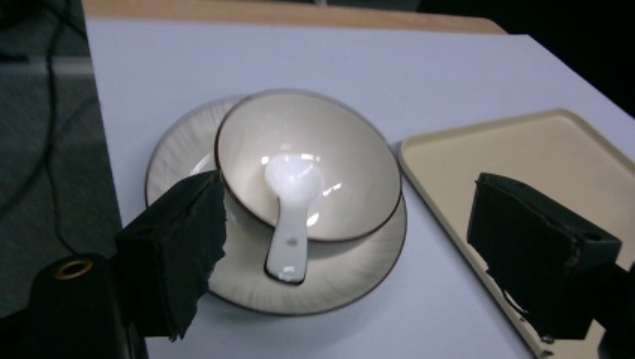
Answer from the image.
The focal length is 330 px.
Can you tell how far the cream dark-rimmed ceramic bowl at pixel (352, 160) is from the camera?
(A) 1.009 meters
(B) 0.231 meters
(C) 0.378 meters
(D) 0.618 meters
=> B
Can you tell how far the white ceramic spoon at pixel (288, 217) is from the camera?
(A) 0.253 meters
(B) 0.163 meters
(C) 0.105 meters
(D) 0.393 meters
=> B
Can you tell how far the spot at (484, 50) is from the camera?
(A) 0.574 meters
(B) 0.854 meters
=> A
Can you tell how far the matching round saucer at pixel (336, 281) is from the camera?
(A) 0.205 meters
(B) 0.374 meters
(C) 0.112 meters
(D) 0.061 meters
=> A
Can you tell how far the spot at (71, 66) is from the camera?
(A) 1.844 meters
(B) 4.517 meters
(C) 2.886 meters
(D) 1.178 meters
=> D
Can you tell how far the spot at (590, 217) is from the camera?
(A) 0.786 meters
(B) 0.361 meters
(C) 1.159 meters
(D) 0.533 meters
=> B
